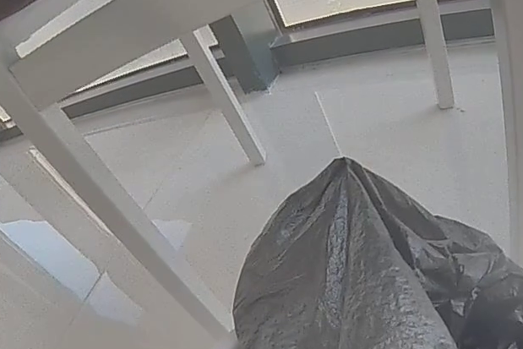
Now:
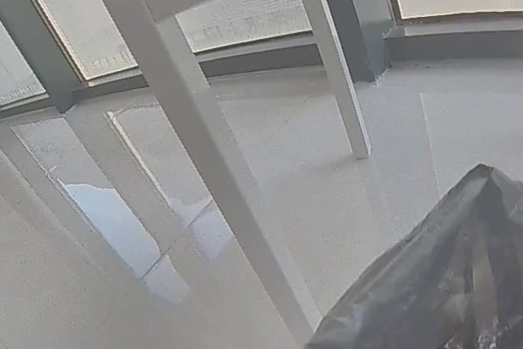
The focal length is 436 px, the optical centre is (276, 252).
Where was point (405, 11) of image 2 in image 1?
[287, 19]
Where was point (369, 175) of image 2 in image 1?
[266, 179]
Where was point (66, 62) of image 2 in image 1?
out of view
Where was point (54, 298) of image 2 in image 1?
[6, 337]
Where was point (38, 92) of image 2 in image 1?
out of view
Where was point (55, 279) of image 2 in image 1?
[4, 319]
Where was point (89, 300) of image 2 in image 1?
[37, 332]
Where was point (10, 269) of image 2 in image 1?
out of view
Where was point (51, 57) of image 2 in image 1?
out of view
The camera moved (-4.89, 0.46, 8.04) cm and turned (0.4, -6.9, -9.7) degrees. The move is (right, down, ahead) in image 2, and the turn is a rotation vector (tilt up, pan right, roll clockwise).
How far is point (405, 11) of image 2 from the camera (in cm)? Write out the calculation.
Match in image 1: (287, 19)
Lens distortion: too large to triangulate
Depth ≈ 85.0 cm
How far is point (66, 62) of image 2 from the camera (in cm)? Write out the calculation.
Match in image 1: out of view, so can't triangulate
Depth ≈ 162.0 cm
